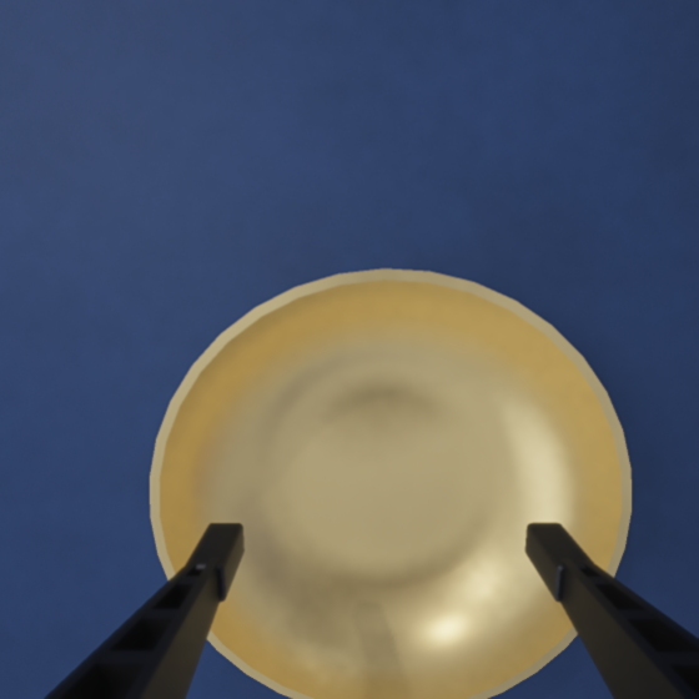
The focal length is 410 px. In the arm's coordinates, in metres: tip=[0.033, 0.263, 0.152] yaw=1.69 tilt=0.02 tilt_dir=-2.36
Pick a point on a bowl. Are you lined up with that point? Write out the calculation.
Bowl: at (390, 484)
Going straight down, the gripper lands at: (374, 445)
Offset right in the picture ≈ 0.006 m
Offset up in the picture ≈ -0.016 m
Picture right, in the arm's axes = (cos(yaw), sin(yaw)) = (cos(1.69), sin(1.69)) = (-0.119, 0.993)
Picture up, in the arm's axes = (-sin(yaw), cos(yaw)) = (-0.993, -0.119)
Move = offset right × picture right + offset up × picture up = 0.006 × (-0.119, 0.993) + (-0.016) × (-0.993, -0.119) = (0.015, 0.008) m
Goal = tip + move = (0.033, 0.263) + (0.015, 0.008) = (0.048, 0.271) m
Distance to move = √(0.015² + 0.008²) = 0.017 m
Lined up (within 0.02 m)? 0.017 < 0.02, so yes
